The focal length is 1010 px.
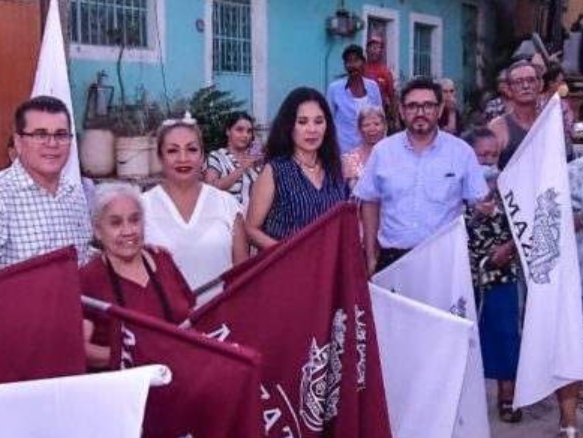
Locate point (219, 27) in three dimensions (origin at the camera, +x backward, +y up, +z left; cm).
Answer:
(-1259, 237, 90)

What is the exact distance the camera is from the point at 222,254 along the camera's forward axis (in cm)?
428

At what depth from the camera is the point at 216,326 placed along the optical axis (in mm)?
3583

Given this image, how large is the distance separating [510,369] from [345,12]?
9.66 m

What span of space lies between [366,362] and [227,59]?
9.33 m

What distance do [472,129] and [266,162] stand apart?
76.3 inches

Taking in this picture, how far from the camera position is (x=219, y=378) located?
3.00 m

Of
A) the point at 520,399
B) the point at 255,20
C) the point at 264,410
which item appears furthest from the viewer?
the point at 255,20

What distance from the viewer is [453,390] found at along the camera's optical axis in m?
4.08

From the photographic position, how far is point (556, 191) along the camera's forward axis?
5.13 metres

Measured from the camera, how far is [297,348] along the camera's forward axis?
12.3ft

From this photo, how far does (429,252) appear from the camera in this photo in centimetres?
506

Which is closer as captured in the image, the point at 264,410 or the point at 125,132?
the point at 264,410

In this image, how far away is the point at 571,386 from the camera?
17.9ft

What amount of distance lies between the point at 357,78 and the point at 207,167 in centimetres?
293

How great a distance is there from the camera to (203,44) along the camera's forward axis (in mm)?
12079

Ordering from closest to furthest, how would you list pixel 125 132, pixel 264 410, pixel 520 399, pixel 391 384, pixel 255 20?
pixel 264 410, pixel 391 384, pixel 520 399, pixel 125 132, pixel 255 20

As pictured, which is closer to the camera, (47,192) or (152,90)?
(47,192)

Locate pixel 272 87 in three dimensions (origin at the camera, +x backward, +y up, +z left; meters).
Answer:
(-13.56, 1.75, 0.27)

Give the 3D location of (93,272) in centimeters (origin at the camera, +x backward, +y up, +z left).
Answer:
(-356, -19, 70)

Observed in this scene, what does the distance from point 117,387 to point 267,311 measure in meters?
1.32

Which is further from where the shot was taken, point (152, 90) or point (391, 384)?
point (152, 90)

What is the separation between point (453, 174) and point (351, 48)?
5.22 meters
